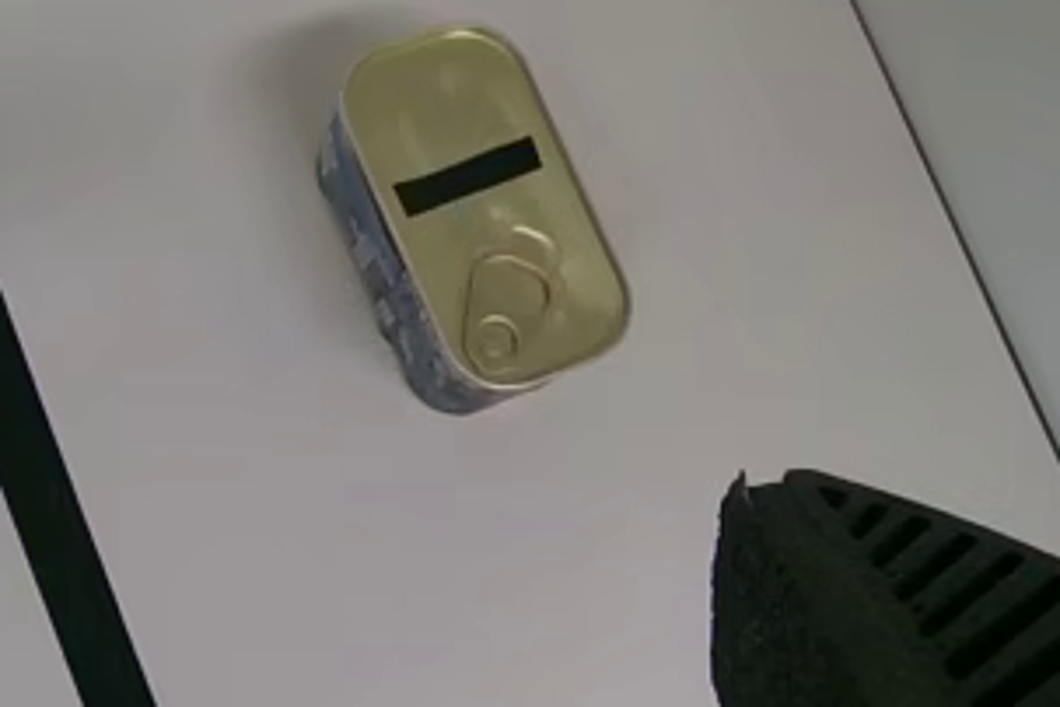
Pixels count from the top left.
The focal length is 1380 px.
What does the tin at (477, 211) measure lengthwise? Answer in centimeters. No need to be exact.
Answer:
around 10cm
